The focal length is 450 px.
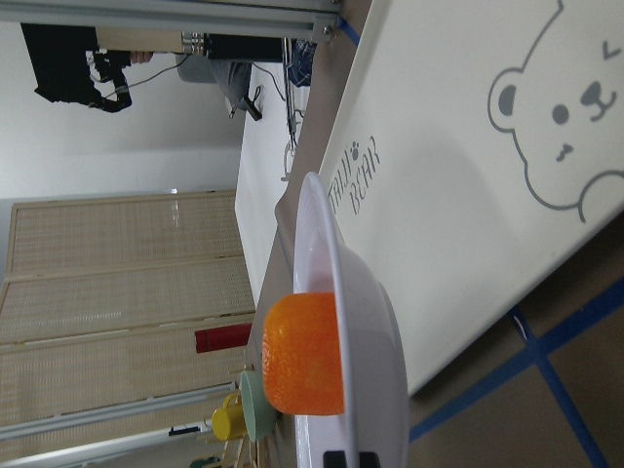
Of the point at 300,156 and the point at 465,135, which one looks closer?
the point at 465,135

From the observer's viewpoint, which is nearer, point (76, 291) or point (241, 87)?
point (241, 87)

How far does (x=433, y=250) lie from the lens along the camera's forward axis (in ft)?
1.13

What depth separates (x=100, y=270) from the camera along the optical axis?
210.6cm

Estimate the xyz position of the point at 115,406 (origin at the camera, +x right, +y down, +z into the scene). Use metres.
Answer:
(-0.555, 0.487, 1.263)

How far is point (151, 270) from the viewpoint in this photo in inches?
85.17

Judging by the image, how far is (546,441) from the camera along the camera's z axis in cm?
25.9

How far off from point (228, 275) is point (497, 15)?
6.800 ft

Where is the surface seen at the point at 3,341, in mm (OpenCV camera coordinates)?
(-1245, 439, 1804)

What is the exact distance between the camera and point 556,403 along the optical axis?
0.818ft

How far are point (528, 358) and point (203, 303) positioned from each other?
1964 millimetres

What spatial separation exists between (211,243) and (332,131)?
6.392 feet

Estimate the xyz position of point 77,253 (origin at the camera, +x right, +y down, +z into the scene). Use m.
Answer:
(-1.117, 0.102, 2.135)

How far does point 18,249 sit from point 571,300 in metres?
2.39

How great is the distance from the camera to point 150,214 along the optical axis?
7.791ft

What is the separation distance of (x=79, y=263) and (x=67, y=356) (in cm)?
47.3

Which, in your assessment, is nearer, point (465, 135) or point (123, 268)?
point (465, 135)

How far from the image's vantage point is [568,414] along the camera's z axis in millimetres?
242

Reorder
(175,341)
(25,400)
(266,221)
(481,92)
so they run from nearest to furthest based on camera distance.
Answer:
(481,92) → (266,221) → (25,400) → (175,341)

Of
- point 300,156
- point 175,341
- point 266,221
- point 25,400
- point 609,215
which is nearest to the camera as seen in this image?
point 609,215

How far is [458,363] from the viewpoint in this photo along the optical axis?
331 millimetres

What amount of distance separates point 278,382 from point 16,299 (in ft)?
7.05

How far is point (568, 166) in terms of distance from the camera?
0.23 m
